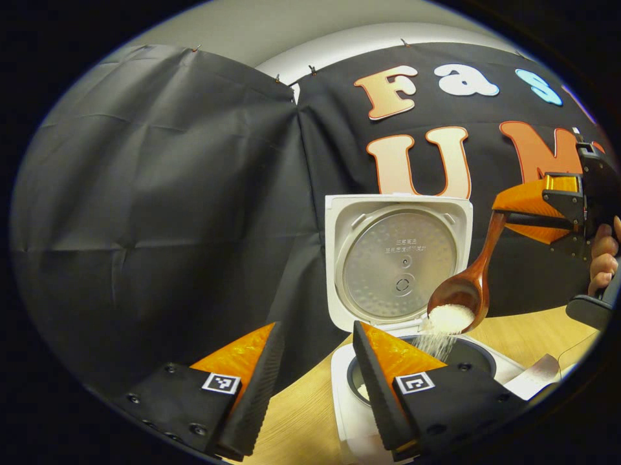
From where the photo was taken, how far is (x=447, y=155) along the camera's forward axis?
1.532 ft

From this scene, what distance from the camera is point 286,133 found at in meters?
0.839

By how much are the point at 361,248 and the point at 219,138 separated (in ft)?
2.083

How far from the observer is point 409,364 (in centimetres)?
7.8

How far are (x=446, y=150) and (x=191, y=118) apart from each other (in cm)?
83.0

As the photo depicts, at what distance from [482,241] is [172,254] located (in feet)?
2.747

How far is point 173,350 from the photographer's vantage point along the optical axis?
0.399m

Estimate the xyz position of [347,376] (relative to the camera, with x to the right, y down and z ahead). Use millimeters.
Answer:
(44, 202, 194)

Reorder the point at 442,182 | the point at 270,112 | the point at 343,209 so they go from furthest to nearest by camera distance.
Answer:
1. the point at 270,112
2. the point at 442,182
3. the point at 343,209

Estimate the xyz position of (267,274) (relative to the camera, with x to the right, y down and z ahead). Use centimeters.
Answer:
(-14.3, 15.6, 66.2)

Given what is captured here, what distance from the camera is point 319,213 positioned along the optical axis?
81.3 centimetres

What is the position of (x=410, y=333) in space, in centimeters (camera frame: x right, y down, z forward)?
(17.1, 19.8, 28.8)

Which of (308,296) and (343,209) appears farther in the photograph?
(308,296)

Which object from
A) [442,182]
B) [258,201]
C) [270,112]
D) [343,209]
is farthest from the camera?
[270,112]

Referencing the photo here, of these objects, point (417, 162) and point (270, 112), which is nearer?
point (417, 162)

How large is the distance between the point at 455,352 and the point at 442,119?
0.698 metres

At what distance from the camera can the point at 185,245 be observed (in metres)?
0.481

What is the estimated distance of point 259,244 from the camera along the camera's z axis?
655mm

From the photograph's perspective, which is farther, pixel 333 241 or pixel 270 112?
pixel 270 112

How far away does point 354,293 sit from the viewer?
0.295 metres

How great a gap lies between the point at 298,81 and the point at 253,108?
0.553m

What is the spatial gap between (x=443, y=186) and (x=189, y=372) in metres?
0.649

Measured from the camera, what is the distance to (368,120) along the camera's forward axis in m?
0.653
